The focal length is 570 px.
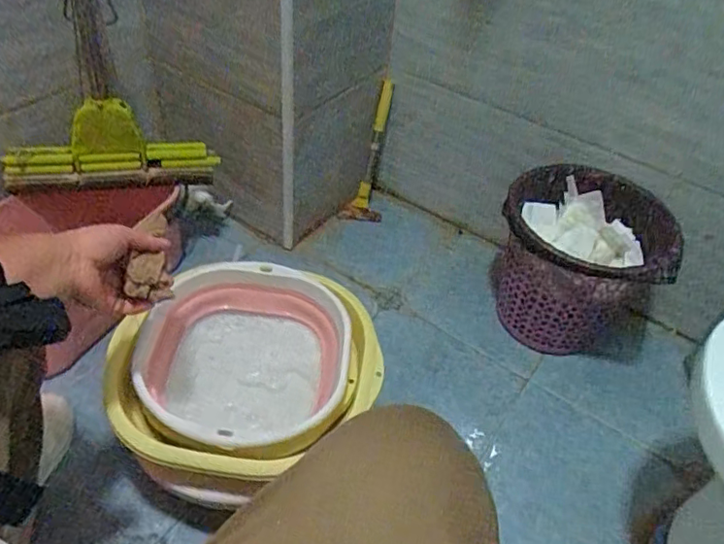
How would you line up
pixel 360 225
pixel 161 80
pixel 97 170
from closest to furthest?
pixel 97 170 < pixel 161 80 < pixel 360 225

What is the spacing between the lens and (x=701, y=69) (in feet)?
2.97

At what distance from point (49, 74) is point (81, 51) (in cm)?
6.0

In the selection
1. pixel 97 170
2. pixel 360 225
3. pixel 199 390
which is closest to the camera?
pixel 199 390

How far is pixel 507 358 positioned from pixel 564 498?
0.26 m

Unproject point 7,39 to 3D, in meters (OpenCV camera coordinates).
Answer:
(-0.533, -0.349, 0.861)

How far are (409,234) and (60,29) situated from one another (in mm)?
740

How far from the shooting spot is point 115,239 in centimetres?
56.8

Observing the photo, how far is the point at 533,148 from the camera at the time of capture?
111.1cm

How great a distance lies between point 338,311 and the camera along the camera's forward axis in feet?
2.73

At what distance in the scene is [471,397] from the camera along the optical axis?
980 mm

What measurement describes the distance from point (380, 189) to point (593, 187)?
0.49 meters

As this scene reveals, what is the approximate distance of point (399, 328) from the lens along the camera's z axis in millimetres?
1073

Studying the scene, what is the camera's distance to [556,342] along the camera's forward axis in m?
1.03

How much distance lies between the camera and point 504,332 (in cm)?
106.9

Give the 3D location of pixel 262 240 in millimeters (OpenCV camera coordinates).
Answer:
(-209, -66, 1202)

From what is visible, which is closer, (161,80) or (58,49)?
(58,49)

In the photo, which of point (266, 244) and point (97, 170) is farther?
point (266, 244)

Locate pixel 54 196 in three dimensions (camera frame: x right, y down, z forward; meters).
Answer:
(-0.521, -0.128, 0.972)

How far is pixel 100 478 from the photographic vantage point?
84.2 cm

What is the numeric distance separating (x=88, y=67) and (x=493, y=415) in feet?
2.86

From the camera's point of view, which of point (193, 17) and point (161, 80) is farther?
point (161, 80)

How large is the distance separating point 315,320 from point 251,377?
0.12 m
